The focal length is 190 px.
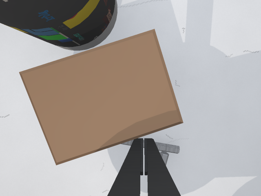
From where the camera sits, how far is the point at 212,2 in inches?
4.81

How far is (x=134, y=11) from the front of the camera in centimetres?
12.4

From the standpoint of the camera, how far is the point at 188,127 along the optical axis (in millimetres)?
131

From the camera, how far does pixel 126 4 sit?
0.124 m

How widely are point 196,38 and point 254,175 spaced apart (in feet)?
0.354

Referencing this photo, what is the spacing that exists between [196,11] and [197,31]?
0.52 inches

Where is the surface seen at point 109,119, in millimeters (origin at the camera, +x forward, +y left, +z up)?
(76, 8, -9)

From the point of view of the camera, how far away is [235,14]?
0.123 meters

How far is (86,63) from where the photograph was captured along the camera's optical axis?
0.074 metres

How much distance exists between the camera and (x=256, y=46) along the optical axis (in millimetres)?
124

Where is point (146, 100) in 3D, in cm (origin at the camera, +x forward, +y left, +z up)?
(7.5, -0.6, -0.1)

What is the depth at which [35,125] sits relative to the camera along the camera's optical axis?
134mm

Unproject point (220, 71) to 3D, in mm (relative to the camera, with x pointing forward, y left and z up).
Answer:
(127, -62, 18)

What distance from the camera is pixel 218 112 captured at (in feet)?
0.425
